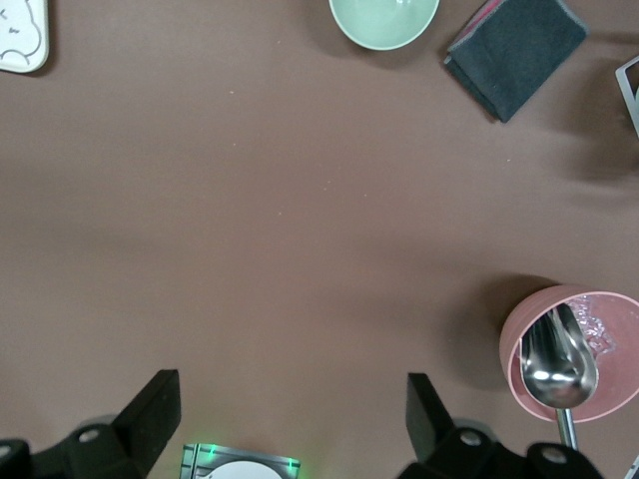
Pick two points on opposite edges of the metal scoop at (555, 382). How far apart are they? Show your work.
Actual size ≈ 9.4 cm
Edges: (531, 394), (595, 364)
Size in the image = sqrt((595 - 531)^2 + (394 - 364)^2) = 71 px
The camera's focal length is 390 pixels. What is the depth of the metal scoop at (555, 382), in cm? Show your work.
Distance from the camera = focal length * actual size / size in the image = 390 * 9.4 / 71 = 51.6 cm
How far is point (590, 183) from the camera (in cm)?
51.8
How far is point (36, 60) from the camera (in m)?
0.458
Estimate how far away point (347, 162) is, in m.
0.503
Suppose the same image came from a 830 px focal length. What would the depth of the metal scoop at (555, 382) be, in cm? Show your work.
Distance from the camera = focal length * actual size / size in the image = 830 * 9.4 / 71 = 109.9 cm
